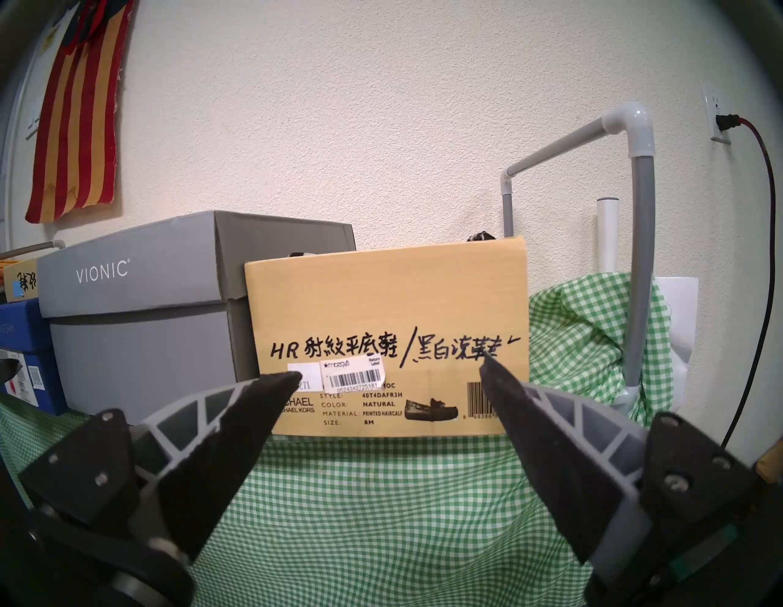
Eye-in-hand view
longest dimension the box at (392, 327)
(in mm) 137 millimetres
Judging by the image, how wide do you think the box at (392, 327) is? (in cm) 9.6 centimetres
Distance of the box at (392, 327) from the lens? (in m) 0.144 metres
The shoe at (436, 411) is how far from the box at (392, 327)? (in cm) 4.9 centimetres
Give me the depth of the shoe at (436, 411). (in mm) 148 millimetres
